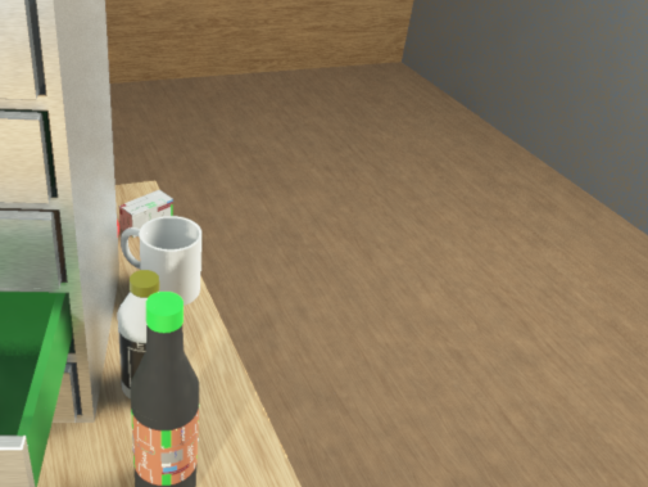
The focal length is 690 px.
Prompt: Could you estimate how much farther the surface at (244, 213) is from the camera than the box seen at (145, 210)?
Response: 1.628 m

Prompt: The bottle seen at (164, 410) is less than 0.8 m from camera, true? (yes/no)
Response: yes

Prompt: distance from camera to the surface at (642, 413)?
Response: 2.026 m

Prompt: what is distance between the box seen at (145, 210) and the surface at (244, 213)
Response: 1.629 m

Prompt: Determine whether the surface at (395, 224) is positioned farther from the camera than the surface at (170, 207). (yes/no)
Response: yes

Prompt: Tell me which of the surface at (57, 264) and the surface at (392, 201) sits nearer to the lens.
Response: the surface at (57, 264)

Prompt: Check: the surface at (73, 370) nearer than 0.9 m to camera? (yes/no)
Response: yes

